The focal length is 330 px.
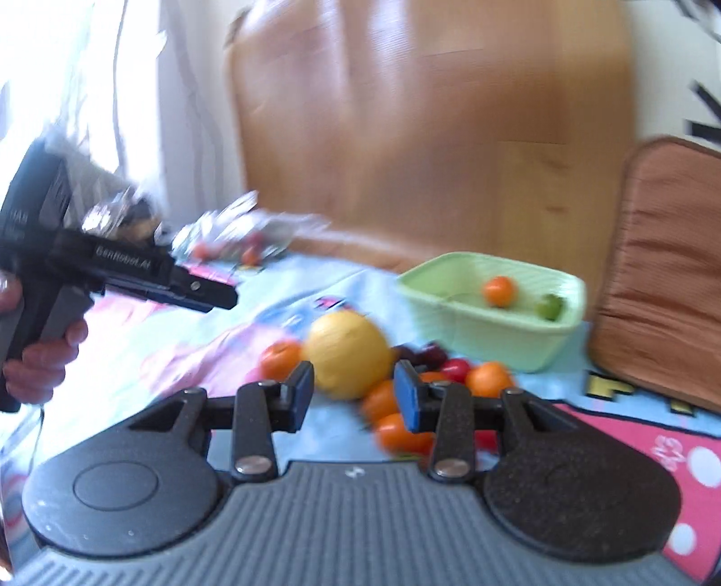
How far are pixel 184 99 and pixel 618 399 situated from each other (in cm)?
100.3

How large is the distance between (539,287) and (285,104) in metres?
0.528

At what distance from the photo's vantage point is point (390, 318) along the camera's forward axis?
35.3cm

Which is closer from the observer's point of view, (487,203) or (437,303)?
(437,303)

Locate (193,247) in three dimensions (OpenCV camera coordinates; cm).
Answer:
(-28.4, -7.5, 55.6)

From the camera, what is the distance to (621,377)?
0.698 feet

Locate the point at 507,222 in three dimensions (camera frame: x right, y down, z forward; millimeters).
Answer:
(200, -86, 397)

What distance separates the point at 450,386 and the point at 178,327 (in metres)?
0.343

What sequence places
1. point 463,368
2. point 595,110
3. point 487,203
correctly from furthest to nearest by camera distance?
1. point 487,203
2. point 595,110
3. point 463,368

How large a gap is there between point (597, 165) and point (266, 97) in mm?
584

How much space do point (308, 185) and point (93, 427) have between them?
523 millimetres

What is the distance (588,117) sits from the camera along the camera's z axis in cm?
26.4

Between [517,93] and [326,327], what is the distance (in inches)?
13.10

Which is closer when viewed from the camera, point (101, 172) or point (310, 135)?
point (310, 135)

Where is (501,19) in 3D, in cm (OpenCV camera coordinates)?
(17.5, -31.5, 26.9)

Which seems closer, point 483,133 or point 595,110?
point 595,110

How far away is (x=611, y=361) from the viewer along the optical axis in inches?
9.17

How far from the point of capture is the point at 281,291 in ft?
1.414

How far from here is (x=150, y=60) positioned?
0.589m

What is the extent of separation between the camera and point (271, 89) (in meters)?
0.560

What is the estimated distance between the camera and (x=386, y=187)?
19.39 inches

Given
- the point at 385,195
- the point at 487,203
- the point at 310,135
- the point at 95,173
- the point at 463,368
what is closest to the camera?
the point at 463,368

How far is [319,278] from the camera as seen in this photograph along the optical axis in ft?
1.535
